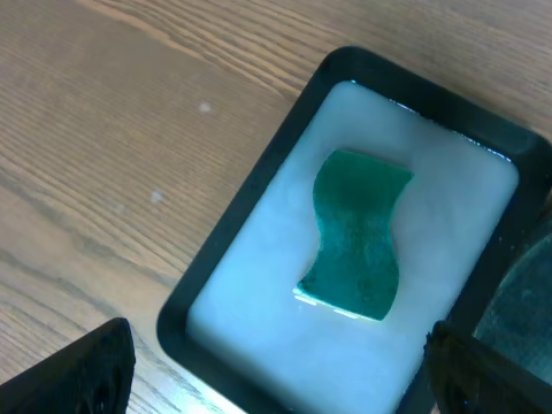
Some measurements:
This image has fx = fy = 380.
Give me the position of the green sponge, taking the gripper's closed fingertip point as the reference, in centimeters along the camera axes (x right, y down, z forward).
(5.0, 1.8, 16.7)
